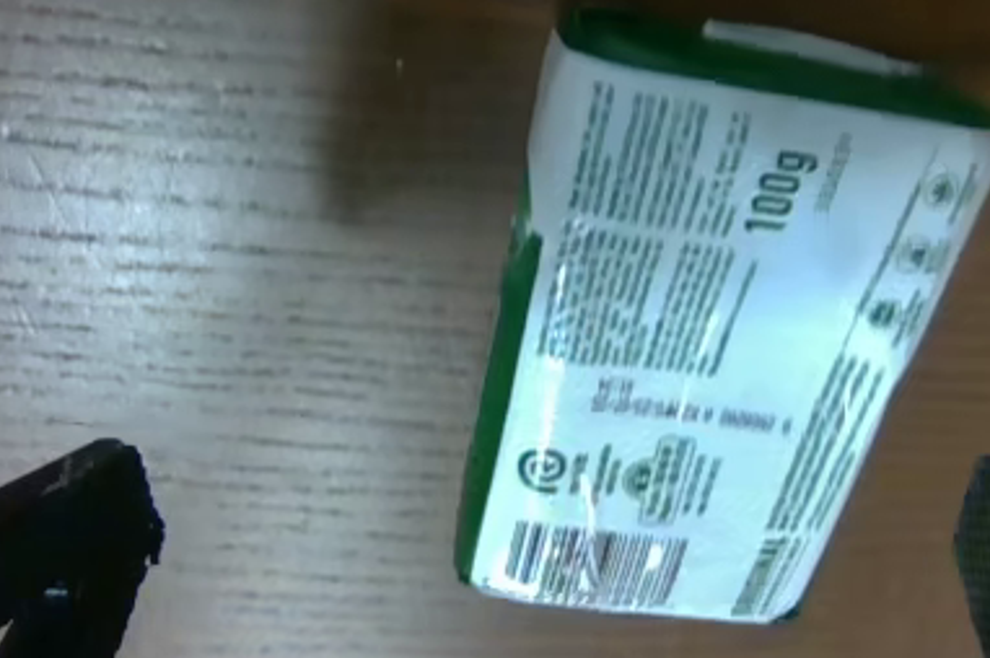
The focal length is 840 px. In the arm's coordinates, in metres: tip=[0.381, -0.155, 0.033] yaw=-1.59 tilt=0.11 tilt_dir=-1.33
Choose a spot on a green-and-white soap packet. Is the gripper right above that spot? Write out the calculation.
Green-and-white soap packet: pixel (719, 351)
Spot straight below the gripper: (527, 423)
Error right in the picture ≈ 0.025 m
Error up in the picture ≈ 0.010 m
Picture right, in the arm's axes = (cos(yaw), sin(yaw)) = (cos(-1.59), sin(-1.59)) = (-0.019, -1.000)
Picture up, in the arm's axes = (-sin(yaw), cos(yaw)) = (1.000, -0.019)
Move = error right × picture right + error up × picture up = 0.025 × (-0.019, -1.000) + 0.010 × (1.000, -0.019) = (0.010, -0.025) m
Target = tip + move = (0.381, -0.155) + (0.010, -0.025) = (0.391, -0.180) m
Length of the move = √(0.010² + (-0.025)²) = 0.027 m
Lined up (within 0.02 m)? 0.027 ≥ 0.02, so no
